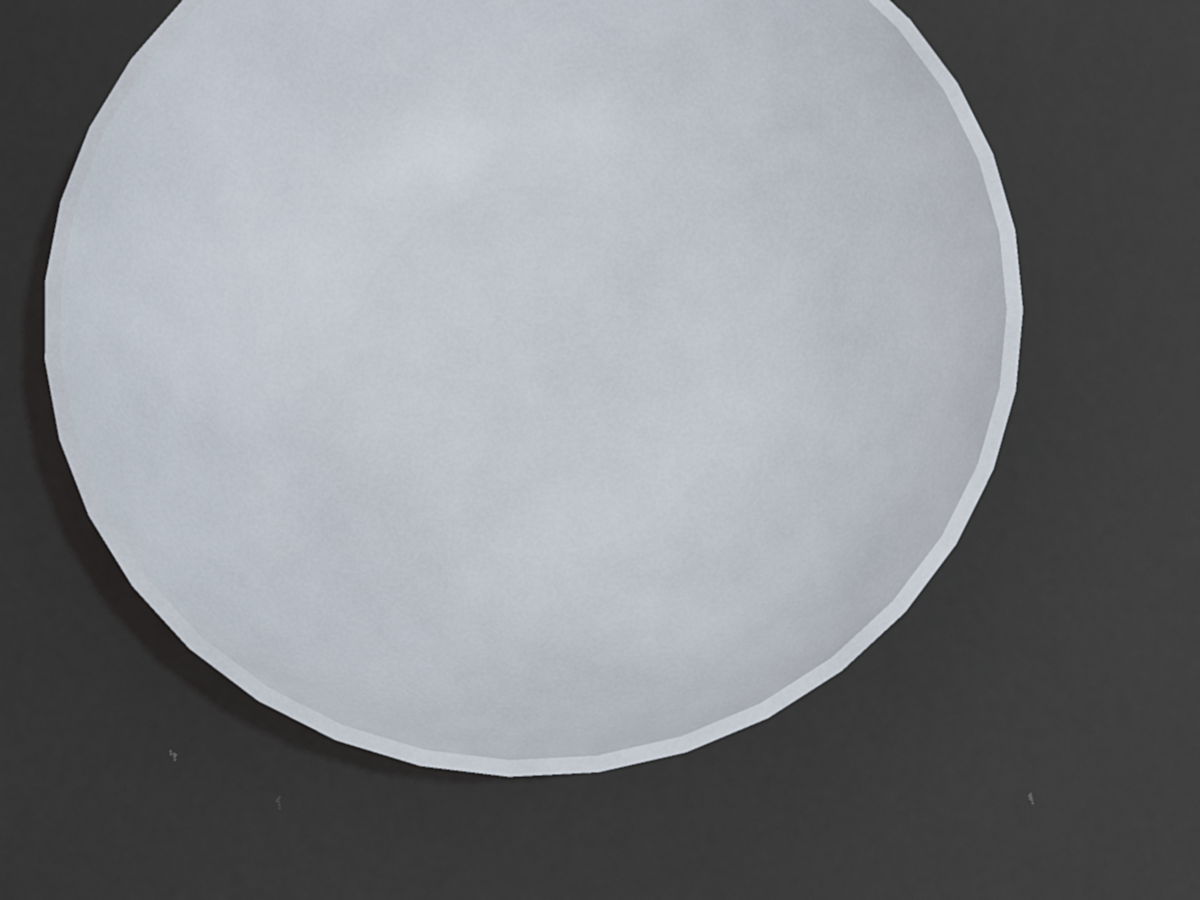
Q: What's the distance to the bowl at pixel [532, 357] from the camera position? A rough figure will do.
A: 25 inches
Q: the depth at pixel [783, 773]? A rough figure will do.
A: 24 inches
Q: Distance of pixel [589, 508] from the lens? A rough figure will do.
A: 24 inches
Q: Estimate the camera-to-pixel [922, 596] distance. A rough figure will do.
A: 24 inches
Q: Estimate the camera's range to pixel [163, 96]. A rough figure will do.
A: 24 inches
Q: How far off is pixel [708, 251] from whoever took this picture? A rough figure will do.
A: 25 inches
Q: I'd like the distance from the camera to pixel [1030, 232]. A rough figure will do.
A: 25 inches
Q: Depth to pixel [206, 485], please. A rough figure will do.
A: 24 inches
